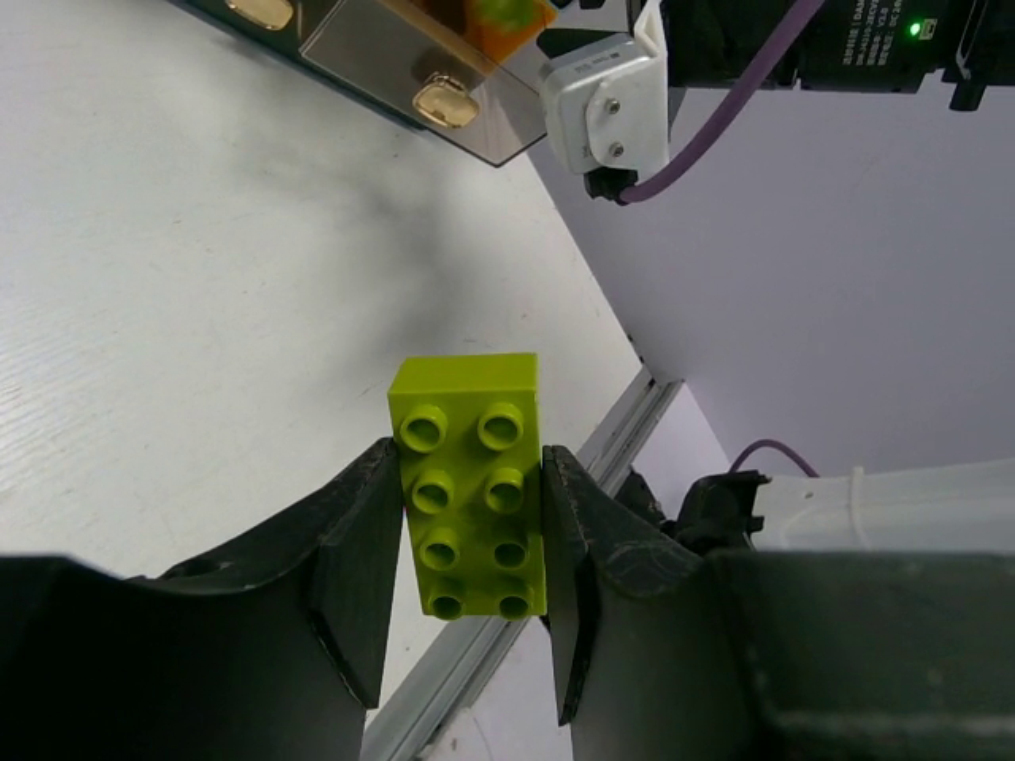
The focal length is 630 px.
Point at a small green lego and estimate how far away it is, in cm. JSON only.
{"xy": [463, 411], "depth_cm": 13.3}
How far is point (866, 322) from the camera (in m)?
0.623
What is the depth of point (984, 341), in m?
0.580
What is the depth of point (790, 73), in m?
0.275
